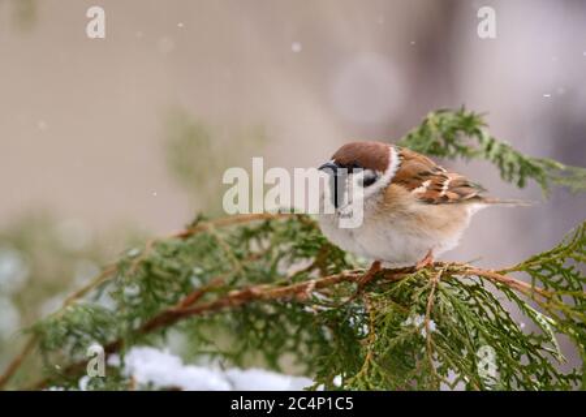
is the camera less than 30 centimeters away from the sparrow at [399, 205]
No
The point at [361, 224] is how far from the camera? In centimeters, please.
61.8 centimeters
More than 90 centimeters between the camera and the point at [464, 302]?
No
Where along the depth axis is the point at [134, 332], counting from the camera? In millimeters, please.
646 millimeters
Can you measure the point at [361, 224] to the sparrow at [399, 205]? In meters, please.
0.030 meters
